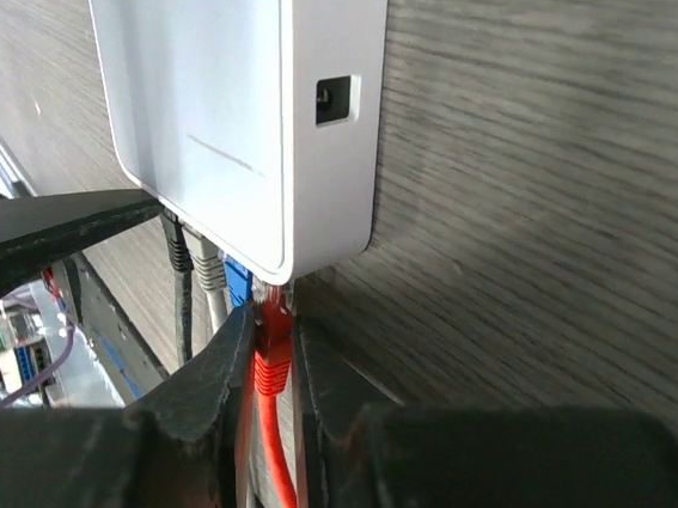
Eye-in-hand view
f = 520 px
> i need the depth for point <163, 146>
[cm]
13.6 cm
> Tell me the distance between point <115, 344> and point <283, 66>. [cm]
34.5 cm
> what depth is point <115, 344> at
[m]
0.376 m
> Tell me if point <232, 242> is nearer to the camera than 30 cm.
yep
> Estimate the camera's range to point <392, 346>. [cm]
12.4 cm
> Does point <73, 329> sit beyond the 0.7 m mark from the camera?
nope
